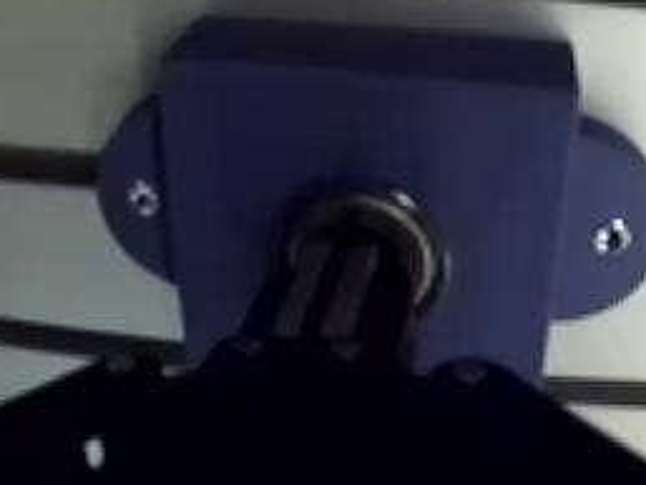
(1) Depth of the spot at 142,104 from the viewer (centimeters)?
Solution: 19.6
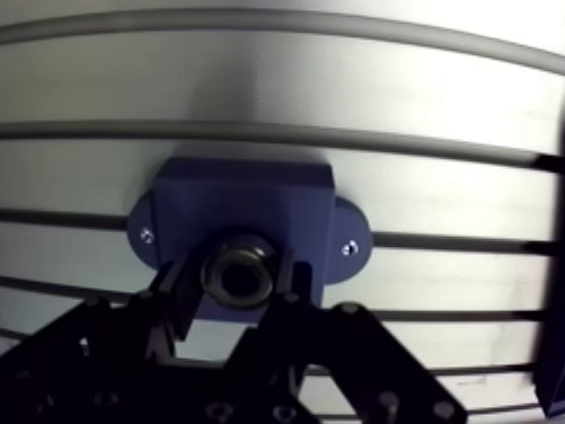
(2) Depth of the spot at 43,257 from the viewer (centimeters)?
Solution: 22.5
